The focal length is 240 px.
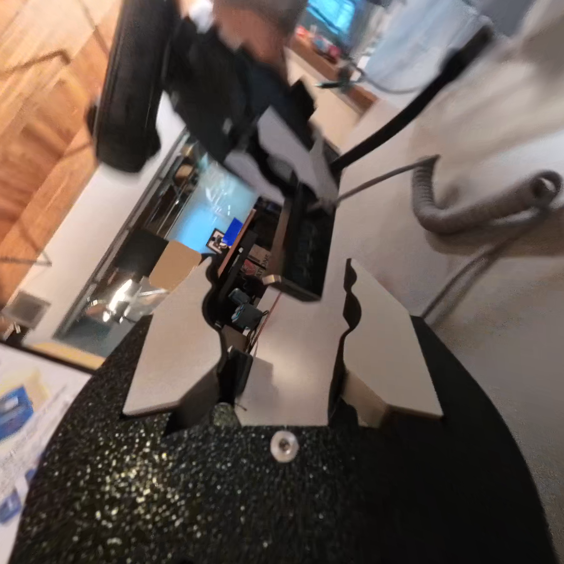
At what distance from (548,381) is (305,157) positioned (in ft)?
0.60

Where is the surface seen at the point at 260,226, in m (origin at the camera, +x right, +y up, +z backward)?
(-0.381, 0.960, -4.124)

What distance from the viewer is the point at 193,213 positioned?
381.2 cm

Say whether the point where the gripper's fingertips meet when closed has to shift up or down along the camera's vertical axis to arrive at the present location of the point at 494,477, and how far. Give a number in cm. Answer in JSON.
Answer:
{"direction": "down", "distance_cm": 5.5}

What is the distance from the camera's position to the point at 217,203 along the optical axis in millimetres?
3905

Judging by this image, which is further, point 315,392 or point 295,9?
point 315,392

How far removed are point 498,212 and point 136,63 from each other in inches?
8.32

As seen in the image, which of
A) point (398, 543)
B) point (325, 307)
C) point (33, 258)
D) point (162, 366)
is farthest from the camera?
point (33, 258)

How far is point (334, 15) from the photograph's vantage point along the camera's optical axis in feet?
12.52

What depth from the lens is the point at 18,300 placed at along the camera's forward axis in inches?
123.26

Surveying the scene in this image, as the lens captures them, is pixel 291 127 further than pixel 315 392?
No

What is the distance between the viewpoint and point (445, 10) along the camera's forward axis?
0.21 meters

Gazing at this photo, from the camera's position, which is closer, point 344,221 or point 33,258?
point 344,221

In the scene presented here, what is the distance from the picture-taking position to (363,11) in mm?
3557

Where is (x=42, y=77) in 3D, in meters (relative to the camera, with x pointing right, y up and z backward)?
(-2.190, 1.870, -2.160)

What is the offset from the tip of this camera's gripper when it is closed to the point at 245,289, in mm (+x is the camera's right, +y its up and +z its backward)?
(-275, -69, -1615)

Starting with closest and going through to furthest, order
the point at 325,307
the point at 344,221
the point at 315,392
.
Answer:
the point at 315,392
the point at 325,307
the point at 344,221

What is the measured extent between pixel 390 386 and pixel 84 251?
4.37 meters

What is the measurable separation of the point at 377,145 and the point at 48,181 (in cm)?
452.6

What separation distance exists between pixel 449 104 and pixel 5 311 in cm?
477.0

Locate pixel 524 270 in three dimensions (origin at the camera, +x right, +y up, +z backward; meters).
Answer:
(0.125, 0.006, -0.122)

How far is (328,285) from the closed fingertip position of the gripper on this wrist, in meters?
0.18

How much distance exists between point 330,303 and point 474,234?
0.529 feet

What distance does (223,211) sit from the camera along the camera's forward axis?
393.6 centimetres

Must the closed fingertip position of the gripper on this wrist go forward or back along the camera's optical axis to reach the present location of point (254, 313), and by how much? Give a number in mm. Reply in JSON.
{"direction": "forward", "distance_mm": 411}

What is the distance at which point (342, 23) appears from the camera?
3810 millimetres

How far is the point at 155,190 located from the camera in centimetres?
368.5
